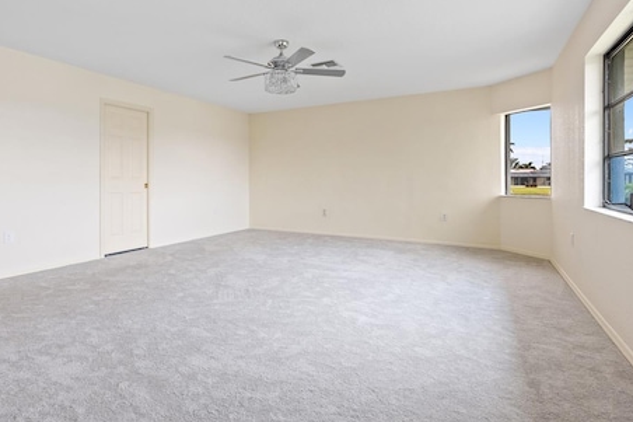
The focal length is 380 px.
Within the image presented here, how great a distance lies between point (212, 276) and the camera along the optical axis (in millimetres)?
4044

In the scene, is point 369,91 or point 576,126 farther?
point 369,91

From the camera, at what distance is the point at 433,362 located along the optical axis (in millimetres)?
2360

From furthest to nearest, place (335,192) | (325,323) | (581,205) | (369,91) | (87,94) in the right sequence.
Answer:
(335,192)
(369,91)
(87,94)
(581,205)
(325,323)

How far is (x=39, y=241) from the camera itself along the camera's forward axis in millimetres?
4016

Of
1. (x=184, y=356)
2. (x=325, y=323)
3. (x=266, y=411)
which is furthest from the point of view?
(x=325, y=323)

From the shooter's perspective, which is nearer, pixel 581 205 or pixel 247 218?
pixel 581 205

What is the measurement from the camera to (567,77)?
13.5ft

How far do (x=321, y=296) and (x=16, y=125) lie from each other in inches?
145

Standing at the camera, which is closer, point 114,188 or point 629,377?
point 629,377

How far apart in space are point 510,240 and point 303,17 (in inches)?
173

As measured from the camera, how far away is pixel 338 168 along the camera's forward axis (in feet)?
23.2

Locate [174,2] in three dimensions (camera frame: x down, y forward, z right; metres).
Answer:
(-1.62, 2.71, -1.11)

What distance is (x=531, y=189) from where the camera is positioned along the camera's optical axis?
585 centimetres

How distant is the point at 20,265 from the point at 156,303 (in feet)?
6.55

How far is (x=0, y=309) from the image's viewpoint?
281cm

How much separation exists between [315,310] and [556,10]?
3126mm

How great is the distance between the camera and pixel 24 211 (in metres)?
3.84

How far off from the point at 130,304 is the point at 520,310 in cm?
311

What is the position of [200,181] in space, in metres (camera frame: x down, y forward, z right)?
(-0.53, 6.55, -2.08)

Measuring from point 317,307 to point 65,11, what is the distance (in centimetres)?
319

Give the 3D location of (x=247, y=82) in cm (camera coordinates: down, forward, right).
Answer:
(-182, 514, -99)

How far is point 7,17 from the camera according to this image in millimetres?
2807
